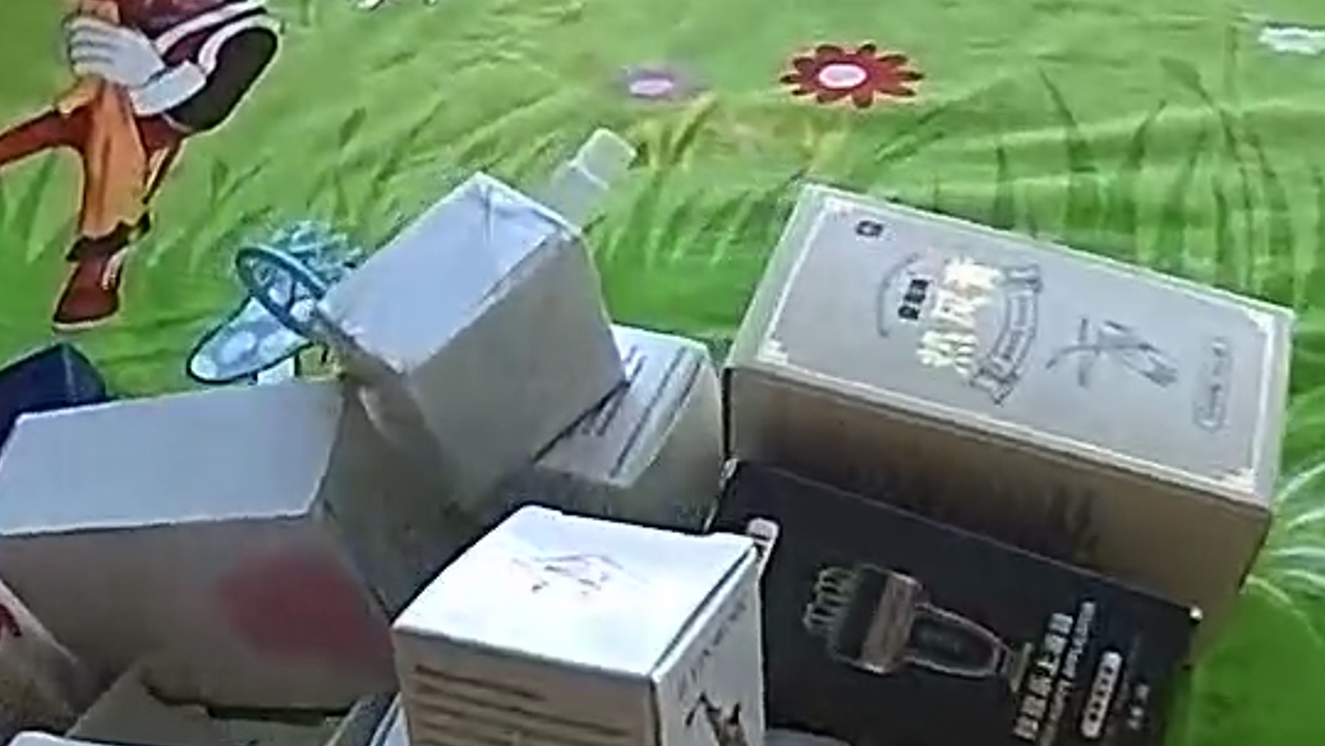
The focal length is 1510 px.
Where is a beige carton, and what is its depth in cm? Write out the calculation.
Position in the image: (1088, 411)
Edges: (754, 296), (1277, 473)
Size in pixels = √((1277 − 754)² + (473 − 296)²) = 552 px
True size ≈ 9.6 cm
Depth = focal length × true size / size in pixels = 1510 × 9.6 / 552 = 26.3 cm
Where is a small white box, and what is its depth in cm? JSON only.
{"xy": [585, 666], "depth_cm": 19.7}
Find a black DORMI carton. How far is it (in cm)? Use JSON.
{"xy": [992, 676], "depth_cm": 24.2}
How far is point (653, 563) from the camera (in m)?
0.218
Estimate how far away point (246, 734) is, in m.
0.303
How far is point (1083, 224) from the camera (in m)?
0.366
